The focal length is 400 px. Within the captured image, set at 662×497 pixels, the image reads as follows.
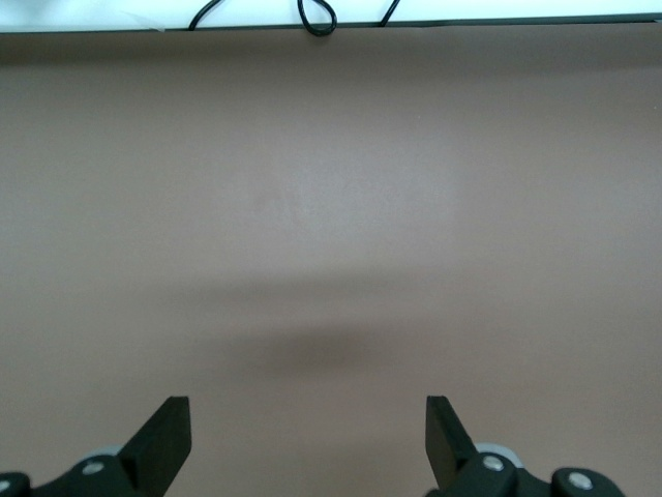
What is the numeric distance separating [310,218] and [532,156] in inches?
10.79

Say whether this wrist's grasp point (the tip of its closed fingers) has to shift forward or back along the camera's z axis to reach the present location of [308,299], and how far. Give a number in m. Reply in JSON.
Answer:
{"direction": "forward", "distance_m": 0.319}

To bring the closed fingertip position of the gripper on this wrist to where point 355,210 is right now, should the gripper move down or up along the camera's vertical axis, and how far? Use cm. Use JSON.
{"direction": "up", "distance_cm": 11.2}

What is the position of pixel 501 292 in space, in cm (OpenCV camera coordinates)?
(20.4, 4.8, 48.8)

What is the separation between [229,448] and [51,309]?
0.894ft

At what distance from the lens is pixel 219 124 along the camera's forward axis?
46.3 cm

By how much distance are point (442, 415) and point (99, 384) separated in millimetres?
485

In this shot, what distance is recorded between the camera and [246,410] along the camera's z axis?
0.491 metres

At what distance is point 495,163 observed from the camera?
1.558 feet

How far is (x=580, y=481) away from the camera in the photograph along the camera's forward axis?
94mm

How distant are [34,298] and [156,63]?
0.311 metres

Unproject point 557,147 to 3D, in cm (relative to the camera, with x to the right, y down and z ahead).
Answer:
(26.6, -12.6, 47.5)

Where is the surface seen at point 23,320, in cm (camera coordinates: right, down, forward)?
(-37.0, 8.0, 47.3)

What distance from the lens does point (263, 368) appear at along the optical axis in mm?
487

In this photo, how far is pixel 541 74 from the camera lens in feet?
1.535

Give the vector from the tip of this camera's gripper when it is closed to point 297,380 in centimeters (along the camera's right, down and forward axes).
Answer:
(-3.5, 9.4, 32.7)

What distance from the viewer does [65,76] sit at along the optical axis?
1.484 feet

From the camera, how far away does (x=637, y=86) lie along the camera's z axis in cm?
47.2

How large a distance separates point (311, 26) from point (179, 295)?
13.78 inches

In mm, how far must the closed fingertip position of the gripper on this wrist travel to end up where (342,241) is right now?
324

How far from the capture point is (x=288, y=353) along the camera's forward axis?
0.487m

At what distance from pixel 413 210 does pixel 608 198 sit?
240mm
